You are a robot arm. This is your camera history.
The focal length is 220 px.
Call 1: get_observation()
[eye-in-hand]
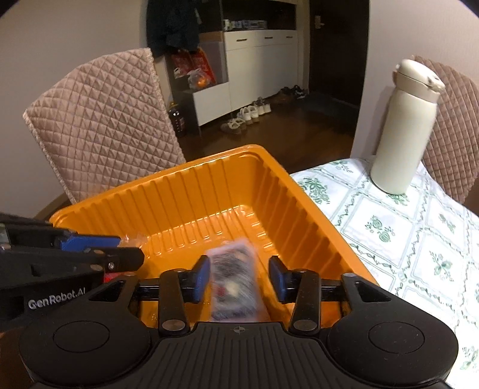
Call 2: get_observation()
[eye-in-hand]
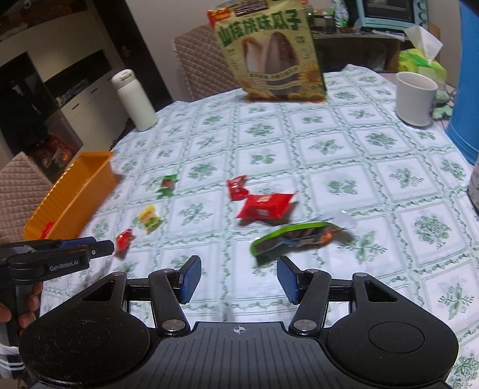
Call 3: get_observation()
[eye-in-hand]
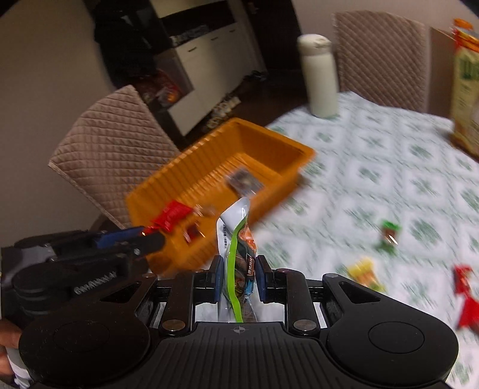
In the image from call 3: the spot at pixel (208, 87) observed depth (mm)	2087
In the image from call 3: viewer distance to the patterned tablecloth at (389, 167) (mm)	306
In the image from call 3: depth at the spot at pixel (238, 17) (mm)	2097
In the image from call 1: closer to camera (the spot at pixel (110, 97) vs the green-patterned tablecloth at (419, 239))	green-patterned tablecloth at (419, 239)
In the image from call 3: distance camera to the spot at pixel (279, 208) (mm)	334
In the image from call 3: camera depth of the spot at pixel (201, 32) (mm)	1925
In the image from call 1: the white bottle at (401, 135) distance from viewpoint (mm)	214
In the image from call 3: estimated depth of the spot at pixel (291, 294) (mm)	76
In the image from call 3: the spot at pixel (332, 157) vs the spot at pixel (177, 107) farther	spot at pixel (177, 107)
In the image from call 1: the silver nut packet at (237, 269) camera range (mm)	189
